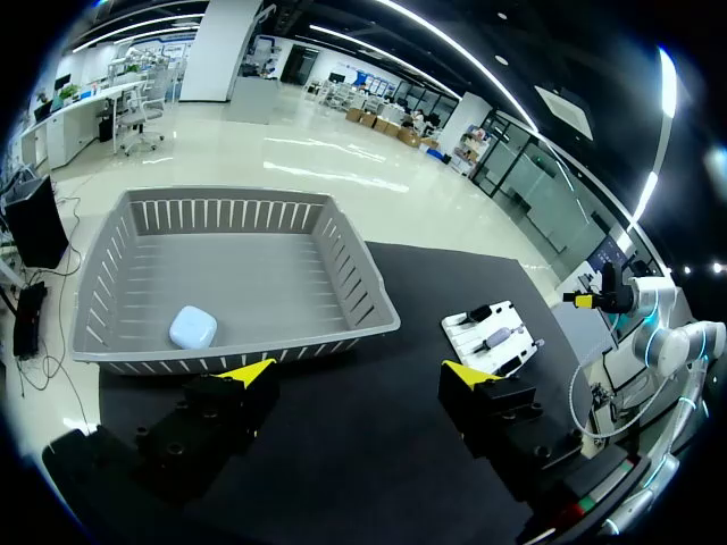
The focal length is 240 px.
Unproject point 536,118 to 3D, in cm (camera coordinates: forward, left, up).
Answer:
(312.1, -343.5, 320.0)

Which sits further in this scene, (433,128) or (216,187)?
(433,128)

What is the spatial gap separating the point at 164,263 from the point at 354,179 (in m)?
2.324

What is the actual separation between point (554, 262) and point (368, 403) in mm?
5073

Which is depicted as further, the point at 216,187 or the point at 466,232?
the point at 466,232

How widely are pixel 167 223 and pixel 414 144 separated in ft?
17.995

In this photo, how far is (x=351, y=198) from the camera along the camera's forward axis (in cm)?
200.6

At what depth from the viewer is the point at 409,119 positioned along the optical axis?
4.752 m

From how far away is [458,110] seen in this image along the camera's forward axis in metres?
4.457

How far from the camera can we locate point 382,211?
2.070 metres

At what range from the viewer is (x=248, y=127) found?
8.421 ft

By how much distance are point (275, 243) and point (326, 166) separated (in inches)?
92.63

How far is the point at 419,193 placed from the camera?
2845 mm

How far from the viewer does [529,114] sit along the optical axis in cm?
316.6

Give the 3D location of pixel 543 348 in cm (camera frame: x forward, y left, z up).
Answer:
(49.5, -47.4, -19.2)

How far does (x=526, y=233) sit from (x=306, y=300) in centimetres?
536.2

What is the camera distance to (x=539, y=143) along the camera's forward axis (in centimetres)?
369.5

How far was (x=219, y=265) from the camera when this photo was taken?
0.271 meters

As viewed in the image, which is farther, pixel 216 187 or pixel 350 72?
pixel 350 72

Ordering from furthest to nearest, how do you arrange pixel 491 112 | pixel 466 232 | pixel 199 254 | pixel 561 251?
1. pixel 491 112
2. pixel 561 251
3. pixel 466 232
4. pixel 199 254

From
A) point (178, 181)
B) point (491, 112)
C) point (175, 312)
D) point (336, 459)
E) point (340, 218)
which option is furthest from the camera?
point (491, 112)

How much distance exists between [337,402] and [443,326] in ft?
0.734

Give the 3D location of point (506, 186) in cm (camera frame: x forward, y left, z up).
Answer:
(461.1, -322.6, 208.5)
